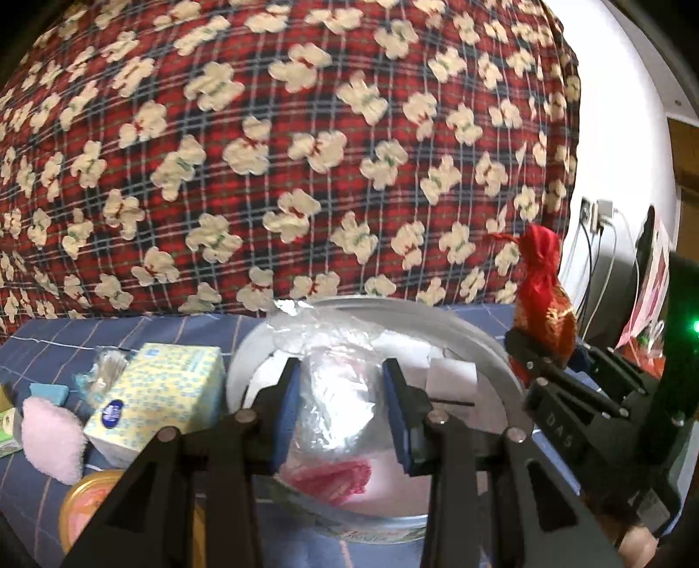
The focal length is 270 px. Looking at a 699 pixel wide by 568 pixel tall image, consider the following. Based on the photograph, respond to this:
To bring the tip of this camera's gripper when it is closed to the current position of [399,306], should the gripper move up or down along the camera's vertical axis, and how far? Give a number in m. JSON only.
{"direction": "up", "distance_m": 0.024}

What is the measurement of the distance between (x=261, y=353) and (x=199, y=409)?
10.3cm

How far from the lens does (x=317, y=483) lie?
0.427ft

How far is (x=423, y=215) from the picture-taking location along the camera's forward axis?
1.313 feet

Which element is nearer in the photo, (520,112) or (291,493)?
(291,493)

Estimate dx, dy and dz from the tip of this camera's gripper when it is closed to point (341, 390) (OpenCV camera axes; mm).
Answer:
(0, 5, -18)

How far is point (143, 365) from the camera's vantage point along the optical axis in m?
0.19

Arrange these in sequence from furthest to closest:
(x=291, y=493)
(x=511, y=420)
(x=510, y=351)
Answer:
(x=511, y=420)
(x=510, y=351)
(x=291, y=493)

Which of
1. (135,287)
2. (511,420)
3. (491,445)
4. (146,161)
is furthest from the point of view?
(135,287)

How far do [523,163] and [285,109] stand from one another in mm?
454

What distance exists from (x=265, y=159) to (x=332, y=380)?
0.966ft

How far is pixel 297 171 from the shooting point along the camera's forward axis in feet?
1.04

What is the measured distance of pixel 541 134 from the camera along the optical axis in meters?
0.37

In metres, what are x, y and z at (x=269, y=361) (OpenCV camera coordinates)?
(-0.079, 0.069, 0.281)

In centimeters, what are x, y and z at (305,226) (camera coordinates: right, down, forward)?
(-5.0, -9.9, 35.6)

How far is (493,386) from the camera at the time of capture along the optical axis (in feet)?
0.83

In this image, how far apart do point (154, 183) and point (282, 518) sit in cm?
38.7

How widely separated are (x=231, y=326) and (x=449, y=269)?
1.230 ft

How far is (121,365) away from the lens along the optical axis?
222 mm

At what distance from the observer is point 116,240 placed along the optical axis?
0.28 meters

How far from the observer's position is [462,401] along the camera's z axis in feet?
0.75

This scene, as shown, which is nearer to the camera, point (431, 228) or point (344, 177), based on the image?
point (344, 177)

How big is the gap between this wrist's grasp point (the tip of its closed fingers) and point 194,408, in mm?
126

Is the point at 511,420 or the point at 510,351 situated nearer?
the point at 510,351

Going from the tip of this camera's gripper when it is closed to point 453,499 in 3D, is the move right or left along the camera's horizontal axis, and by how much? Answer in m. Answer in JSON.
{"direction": "right", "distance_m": 0.025}

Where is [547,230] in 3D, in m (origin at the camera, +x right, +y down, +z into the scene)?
(0.149, -0.050, 0.147)

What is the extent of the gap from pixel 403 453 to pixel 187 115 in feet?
1.26
